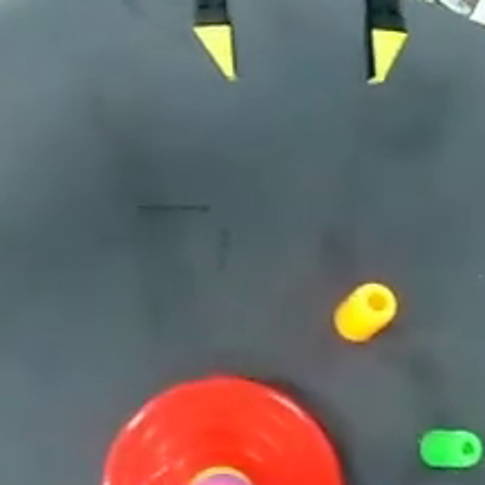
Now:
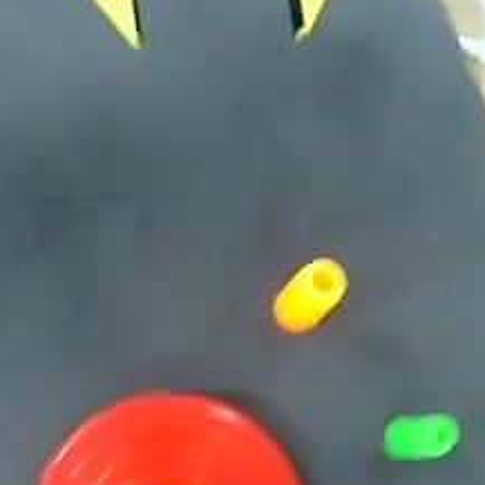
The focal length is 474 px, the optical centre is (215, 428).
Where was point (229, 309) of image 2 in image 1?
[294, 316]
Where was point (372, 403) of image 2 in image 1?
[412, 413]
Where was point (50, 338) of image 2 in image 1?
[136, 322]
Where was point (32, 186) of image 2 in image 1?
[131, 188]
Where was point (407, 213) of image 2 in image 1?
[462, 246]
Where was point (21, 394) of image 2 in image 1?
[105, 367]
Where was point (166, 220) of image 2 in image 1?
[247, 231]
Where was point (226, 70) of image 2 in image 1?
[311, 100]
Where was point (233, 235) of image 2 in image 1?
[304, 251]
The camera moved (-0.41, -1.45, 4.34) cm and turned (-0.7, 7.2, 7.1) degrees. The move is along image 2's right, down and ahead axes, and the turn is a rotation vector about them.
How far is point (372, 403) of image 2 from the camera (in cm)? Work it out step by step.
In image 1: (412, 413)
Lens distortion: too large to triangulate
Estimated depth ≈ 31.3 cm
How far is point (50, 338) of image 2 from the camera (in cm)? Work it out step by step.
In image 1: (136, 322)
Lens distortion: too large to triangulate
Estimated depth ≈ 29.5 cm
